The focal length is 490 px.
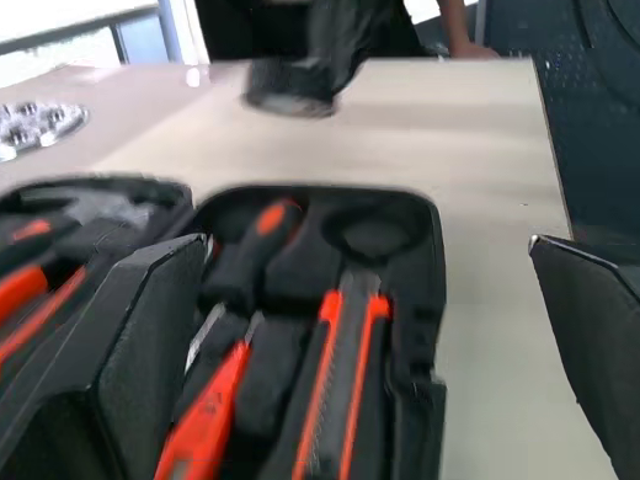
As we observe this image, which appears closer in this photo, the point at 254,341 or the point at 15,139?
the point at 254,341

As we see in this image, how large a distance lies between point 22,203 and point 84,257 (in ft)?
0.315

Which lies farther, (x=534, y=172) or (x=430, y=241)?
(x=534, y=172)

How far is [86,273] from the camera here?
0.235 meters

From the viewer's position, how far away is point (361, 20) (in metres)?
0.236

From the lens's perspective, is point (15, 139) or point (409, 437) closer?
point (409, 437)

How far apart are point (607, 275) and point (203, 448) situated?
13.2 cm

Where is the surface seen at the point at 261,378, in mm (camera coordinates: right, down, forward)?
(-21, 51, 180)

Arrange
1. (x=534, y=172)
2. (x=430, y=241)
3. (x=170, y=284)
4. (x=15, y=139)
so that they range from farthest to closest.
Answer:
(x=15, y=139) > (x=534, y=172) > (x=430, y=241) > (x=170, y=284)

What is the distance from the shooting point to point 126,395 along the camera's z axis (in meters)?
0.066

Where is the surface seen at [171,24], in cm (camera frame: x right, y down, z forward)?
(-39.9, -58.3, 130.0)

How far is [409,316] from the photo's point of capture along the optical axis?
196 mm

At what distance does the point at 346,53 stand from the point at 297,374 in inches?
6.00

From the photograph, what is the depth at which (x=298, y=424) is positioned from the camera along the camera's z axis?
0.167 meters

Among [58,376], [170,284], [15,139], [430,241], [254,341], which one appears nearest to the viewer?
[58,376]

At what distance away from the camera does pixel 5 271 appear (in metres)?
0.245

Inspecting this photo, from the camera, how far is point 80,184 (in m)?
0.322

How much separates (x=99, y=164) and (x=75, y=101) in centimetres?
23.9

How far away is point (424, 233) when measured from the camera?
0.838ft

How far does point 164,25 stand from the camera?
1.296 meters

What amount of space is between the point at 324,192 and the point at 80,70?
665mm

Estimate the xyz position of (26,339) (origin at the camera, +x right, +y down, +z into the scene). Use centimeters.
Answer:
(-11.8, 4.0, 19.9)

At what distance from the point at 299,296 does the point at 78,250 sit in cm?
12.6
